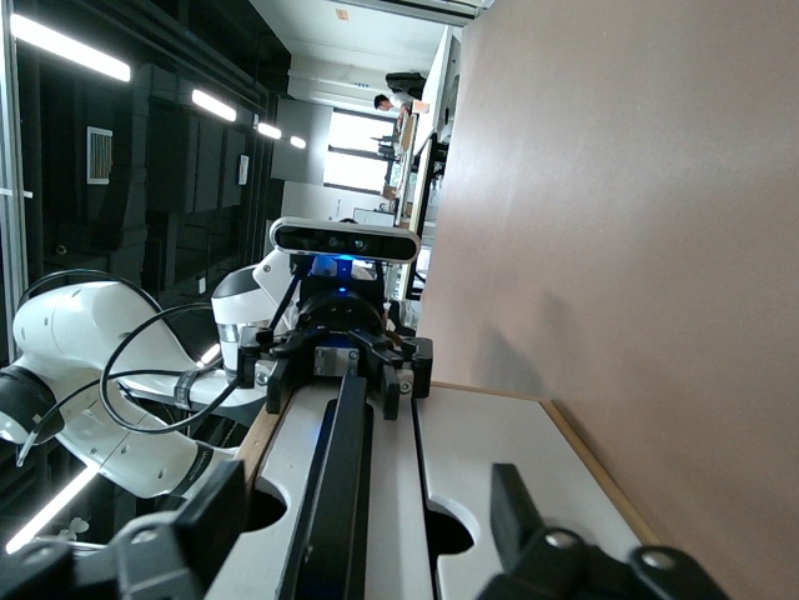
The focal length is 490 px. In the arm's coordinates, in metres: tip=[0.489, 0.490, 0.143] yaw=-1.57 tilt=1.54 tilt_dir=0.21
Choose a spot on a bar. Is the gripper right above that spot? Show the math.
Bar: pixel (331, 501)
Going straight down, the gripper lands at: (775, 529)
Error right in the image ~ -0.008 m
Error up in the image ~ -0.004 m
Image right, in the arm's axes = (cos(yaw), sin(yaw)) = (cos(-1.57), sin(-1.57)) = (0.001, -1.000)
Image up, in the arm's axes = (-sin(yaw), cos(yaw)) = (1.000, 0.001)
Move = error right * image right + error up * image up = -0.008 * (0.001, -1.000) + (-0.004) * (1.000, 0.001) = (-0.004, 0.008) m
New position = tip + move = (0.489, 0.490) + (-0.004, 0.008) = (0.485, 0.498) m
Length of the move = sqrt((-0.004)**2 + 0.008**2) = 0.009 m
Lined up (within 0.02 m)? 0.009 < 0.02, so yes
